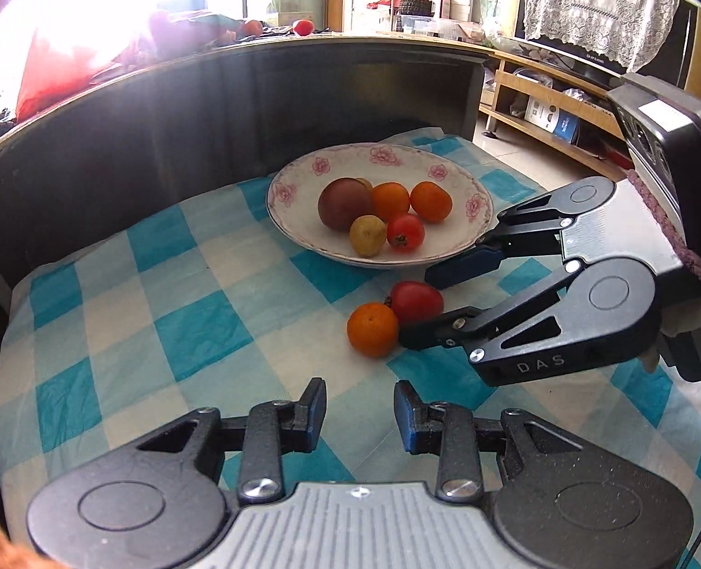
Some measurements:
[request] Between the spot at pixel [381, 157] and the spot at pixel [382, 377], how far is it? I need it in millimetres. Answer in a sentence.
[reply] From the spot at pixel [382, 377] to the spot at pixel [381, 157] it is 227 millimeters.
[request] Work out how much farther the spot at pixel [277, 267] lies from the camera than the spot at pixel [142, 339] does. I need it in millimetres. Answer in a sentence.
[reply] The difference in camera distance, the spot at pixel [277, 267] minus the spot at pixel [142, 339], is 51 millimeters.
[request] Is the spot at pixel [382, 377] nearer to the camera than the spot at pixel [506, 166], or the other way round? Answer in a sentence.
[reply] In the comparison between the spot at pixel [506, 166] and the spot at pixel [382, 377], the closer to the camera is the spot at pixel [382, 377].
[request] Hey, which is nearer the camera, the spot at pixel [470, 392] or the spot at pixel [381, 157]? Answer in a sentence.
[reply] Between the spot at pixel [470, 392] and the spot at pixel [381, 157], the one closer to the camera is the spot at pixel [470, 392].
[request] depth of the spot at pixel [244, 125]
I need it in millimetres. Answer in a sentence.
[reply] The distance from the camera to the spot at pixel [244, 125] is 278 millimeters.
